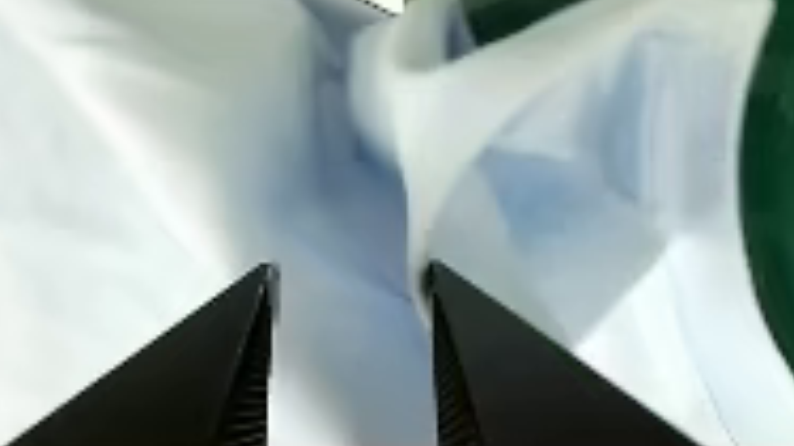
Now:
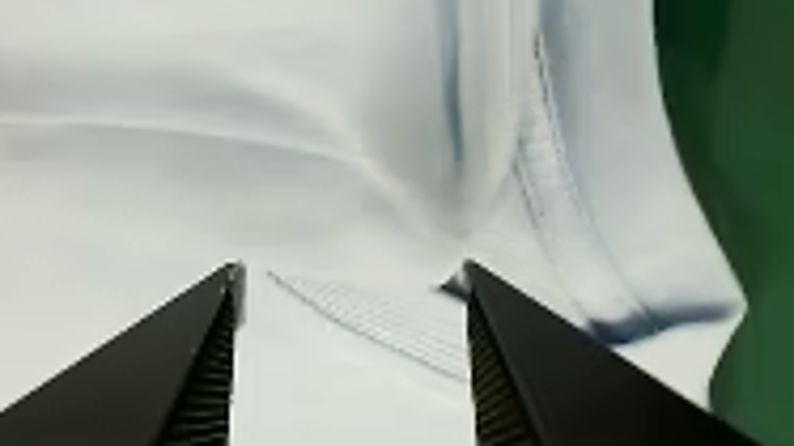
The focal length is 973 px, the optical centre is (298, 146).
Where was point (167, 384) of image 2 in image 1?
on the gripper
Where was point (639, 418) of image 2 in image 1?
on the gripper
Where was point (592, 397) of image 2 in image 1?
on the gripper
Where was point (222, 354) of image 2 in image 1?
on the gripper
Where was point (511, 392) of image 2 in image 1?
on the gripper
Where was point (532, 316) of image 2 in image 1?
on the gripper
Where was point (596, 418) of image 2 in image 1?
on the gripper
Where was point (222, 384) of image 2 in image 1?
on the gripper
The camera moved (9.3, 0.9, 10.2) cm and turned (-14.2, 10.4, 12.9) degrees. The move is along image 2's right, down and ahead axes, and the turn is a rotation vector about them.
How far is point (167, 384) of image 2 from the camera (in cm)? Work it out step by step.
In image 1: it moves with the camera, so can't triangulate
Depth by eye ≈ 12.0 cm
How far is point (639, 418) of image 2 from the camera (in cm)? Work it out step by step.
In image 1: it moves with the camera, so can't triangulate
Depth by eye ≈ 11.1 cm
